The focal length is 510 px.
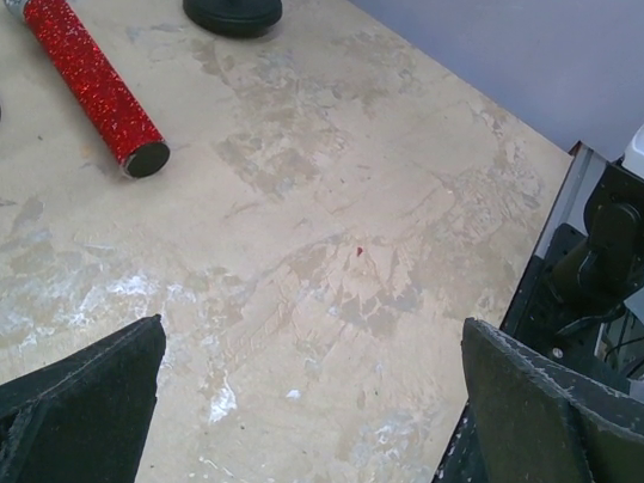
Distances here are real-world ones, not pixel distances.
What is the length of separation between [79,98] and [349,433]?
0.328 meters

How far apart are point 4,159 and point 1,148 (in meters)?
0.011

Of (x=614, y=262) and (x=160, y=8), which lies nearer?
(x=614, y=262)

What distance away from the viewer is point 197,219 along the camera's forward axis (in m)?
0.406

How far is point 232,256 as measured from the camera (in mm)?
396

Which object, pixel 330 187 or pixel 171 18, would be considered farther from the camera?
pixel 171 18

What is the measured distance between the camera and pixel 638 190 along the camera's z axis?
378 millimetres

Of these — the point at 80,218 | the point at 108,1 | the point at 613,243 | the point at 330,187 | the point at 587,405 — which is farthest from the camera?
the point at 108,1

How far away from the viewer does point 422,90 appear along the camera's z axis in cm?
64.6

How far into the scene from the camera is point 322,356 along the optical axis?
0.369 metres

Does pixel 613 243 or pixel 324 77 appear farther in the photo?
pixel 324 77

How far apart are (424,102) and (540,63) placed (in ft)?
0.570

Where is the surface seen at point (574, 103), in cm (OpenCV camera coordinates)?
(33.4, -18.3, 66.5)

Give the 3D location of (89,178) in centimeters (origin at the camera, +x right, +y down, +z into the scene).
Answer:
(-17.6, -4.8, 39.5)

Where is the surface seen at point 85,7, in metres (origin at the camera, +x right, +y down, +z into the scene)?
(-0.236, -0.233, 0.519)

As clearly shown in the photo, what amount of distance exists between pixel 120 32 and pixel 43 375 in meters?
0.495

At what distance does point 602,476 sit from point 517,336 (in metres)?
0.389

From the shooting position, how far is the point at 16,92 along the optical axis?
422 millimetres

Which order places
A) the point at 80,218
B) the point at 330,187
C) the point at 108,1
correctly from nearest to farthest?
the point at 80,218 < the point at 330,187 < the point at 108,1

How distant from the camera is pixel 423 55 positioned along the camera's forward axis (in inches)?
27.81

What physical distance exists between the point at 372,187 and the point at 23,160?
0.293 m

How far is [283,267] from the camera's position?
0.405 m

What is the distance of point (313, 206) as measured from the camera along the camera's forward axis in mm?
457
